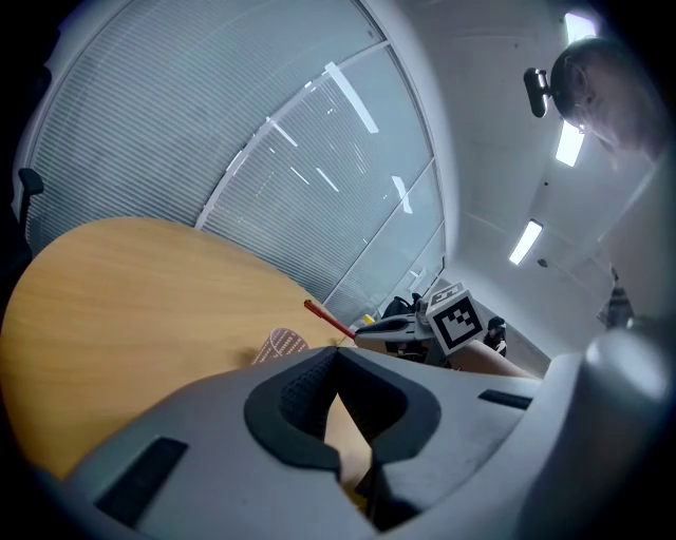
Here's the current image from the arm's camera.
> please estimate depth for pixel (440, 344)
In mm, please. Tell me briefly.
Pixel (440, 344) is at a depth of 175 millimetres.
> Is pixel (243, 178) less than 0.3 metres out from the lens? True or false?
False.
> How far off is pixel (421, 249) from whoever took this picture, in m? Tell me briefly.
From where the picture was taken, pixel (421, 249) is about 2.068 metres away.
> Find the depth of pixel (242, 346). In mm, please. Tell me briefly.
Looking through the camera, pixel (242, 346) is about 293 millimetres away.
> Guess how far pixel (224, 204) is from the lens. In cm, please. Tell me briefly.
The depth of pixel (224, 204) is 63.2 centimetres.
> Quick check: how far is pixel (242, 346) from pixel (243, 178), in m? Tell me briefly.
The straight-line distance between pixel (242, 346) and pixel (243, 178) is 0.719 metres.
